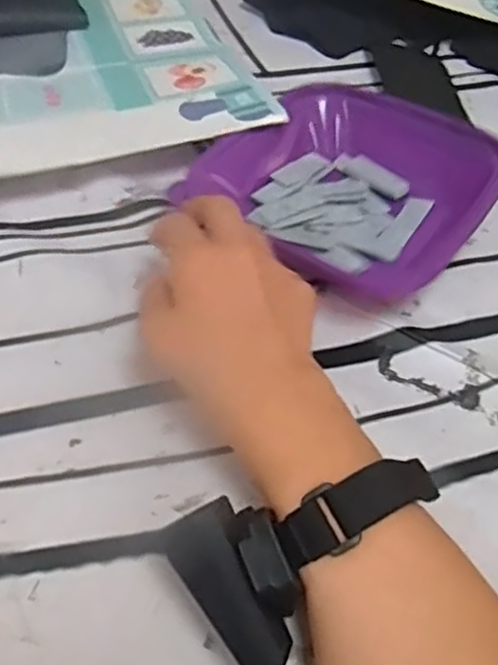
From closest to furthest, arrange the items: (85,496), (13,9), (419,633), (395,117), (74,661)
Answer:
(419,633)
(74,661)
(85,496)
(395,117)
(13,9)

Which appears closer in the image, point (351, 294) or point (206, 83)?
point (351, 294)

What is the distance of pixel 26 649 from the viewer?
0.32 meters

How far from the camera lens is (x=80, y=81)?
0.56 meters

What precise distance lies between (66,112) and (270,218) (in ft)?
0.61

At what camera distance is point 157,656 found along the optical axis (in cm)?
31.7

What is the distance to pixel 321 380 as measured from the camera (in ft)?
1.11

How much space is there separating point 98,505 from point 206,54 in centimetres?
40.9

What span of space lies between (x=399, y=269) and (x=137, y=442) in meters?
0.20

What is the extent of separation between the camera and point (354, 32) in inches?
25.20

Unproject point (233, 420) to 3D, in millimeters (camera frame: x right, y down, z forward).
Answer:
(-7, 38, 316)

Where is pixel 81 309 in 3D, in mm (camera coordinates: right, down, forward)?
(-100, -15, 430)

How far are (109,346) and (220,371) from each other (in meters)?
0.11

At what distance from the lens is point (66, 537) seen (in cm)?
34.8

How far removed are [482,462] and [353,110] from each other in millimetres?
284

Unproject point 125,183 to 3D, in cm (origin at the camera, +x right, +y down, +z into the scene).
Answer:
(-8.7, -10.6, 49.8)

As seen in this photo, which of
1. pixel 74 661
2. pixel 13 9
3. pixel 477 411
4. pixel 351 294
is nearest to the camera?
pixel 74 661

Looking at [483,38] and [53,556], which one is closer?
[53,556]

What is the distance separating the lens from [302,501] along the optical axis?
0.972 feet

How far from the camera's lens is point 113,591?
33.2 cm

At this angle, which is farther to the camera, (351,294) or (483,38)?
(483,38)

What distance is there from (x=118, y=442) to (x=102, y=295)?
9.9 centimetres

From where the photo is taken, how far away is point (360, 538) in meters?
0.29
